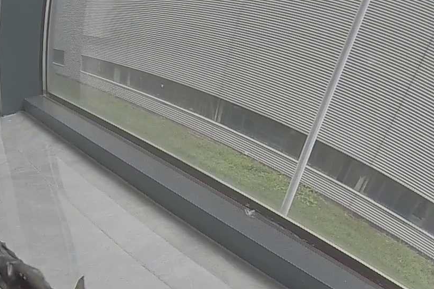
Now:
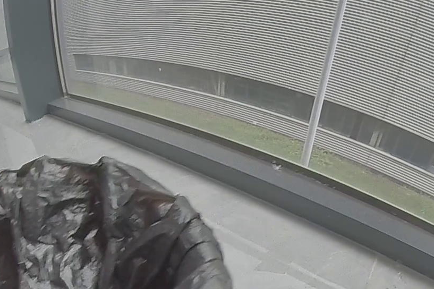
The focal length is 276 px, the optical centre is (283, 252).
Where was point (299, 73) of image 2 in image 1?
[295, 110]
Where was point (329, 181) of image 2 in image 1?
[308, 237]
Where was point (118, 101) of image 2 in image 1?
[93, 109]
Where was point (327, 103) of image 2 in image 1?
[318, 143]
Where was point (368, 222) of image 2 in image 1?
out of view
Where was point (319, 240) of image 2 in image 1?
out of view
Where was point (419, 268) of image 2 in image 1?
out of view
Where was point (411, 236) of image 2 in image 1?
out of view
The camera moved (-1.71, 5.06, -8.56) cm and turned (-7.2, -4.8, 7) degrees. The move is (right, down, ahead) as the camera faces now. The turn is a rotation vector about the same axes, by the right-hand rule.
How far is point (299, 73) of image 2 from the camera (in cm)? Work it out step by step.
Same point in image 1: (295, 110)
Lens distortion: too large to triangulate
Depth by eye ~ 44.0 cm
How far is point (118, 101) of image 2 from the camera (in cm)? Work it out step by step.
Same point in image 1: (93, 109)
Lens distortion: too large to triangulate
Depth by eye ~ 65.2 cm
